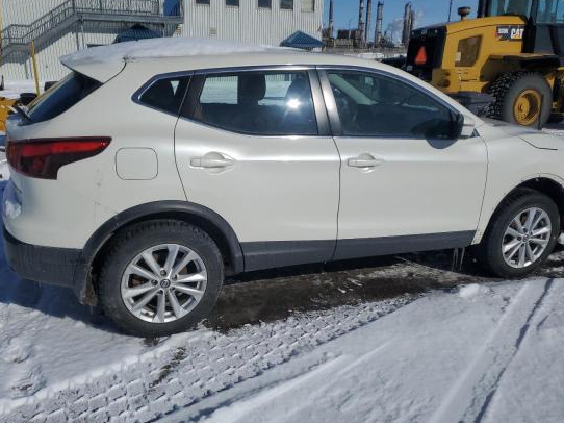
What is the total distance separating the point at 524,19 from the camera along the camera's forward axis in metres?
10.7

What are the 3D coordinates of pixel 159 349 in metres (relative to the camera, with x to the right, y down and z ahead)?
(-0.74, 0.83, 3.07)

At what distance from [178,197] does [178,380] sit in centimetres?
104

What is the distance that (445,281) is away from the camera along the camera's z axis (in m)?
4.11

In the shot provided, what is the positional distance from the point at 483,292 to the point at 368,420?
181 centimetres

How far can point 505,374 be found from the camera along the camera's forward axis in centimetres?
282

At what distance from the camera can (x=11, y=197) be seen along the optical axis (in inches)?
122

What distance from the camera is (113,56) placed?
3.17 meters

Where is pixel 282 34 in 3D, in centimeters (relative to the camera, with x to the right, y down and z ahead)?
(3, -1159, 3403)

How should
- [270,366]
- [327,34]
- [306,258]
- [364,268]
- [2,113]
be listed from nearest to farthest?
[270,366] → [306,258] → [364,268] → [2,113] → [327,34]

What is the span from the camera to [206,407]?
2.55 meters

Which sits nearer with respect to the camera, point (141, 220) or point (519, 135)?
point (141, 220)

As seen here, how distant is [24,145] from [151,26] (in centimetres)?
3175

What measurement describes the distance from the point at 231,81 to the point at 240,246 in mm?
1049

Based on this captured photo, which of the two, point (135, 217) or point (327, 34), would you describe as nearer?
point (135, 217)

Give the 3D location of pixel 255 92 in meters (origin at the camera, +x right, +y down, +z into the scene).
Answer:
(-0.17, -0.76, 3.31)

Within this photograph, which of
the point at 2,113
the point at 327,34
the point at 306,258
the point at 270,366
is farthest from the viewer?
the point at 327,34

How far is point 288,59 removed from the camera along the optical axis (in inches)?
133

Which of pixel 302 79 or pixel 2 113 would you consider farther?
pixel 2 113

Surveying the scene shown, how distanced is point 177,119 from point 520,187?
272 cm

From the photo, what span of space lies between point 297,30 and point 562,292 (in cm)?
3289

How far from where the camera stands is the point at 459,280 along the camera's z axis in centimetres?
414

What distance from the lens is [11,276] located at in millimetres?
3996
